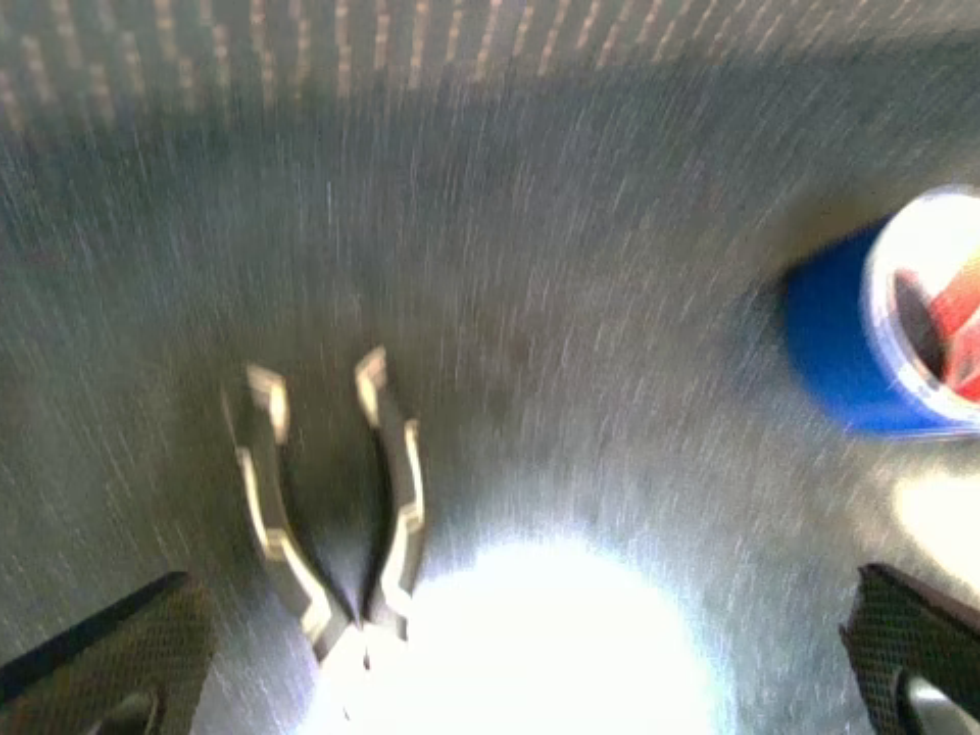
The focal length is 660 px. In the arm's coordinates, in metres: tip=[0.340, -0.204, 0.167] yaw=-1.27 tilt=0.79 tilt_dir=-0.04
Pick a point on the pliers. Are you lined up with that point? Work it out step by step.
Pliers: pixel (399, 503)
Spot straight below the gripper: (405, 573)
Offset right in the image ≈ -0.004 m
Offset up in the image ≈ 0.025 m
Image right, in the arm's axes = (cos(yaw), sin(yaw)) = (cos(-1.27), sin(-1.27)) = (0.296, -0.955)
Image up, in the arm's axes = (-sin(yaw), cos(yaw)) = (0.955, 0.296)
Move = offset right * image right + offset up * image up = -0.004 * (0.296, -0.955) + 0.025 * (0.955, 0.296) = (0.023, 0.011) m
New position = tip + move = (0.340, -0.204) + (0.023, 0.011) = (0.363, -0.193) m
Distance to move = sqrt(0.023^2 + 0.011^2) = 0.025 m
Lined up (within 0.02 m)? 0.025 >= 0.02, so no
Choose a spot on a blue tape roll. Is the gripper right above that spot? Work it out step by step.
Blue tape roll: pixel (925, 307)
Spot straight below the gripper: (405, 573)
Offset right in the image ≈ 0.248 m
Offset up in the image ≈ 0.131 m
Image right, in the arm's axes = (cos(yaw), sin(yaw)) = (cos(-1.27), sin(-1.27)) = (0.296, -0.955)
Image up, in the arm's axes = (-sin(yaw), cos(yaw)) = (0.955, 0.296)
Move = offset right * image right + offset up * image up = 0.248 * (0.296, -0.955) + 0.131 * (0.955, 0.296) = (0.199, -0.198) m
New position = tip + move = (0.340, -0.204) + (0.199, -0.198) = (0.539, -0.402) m
Distance to move = sqrt(0.199^2 + (-0.198)^2) = 0.281 m
Lined up (within 0.02 m)? 0.281 >= 0.02, so no
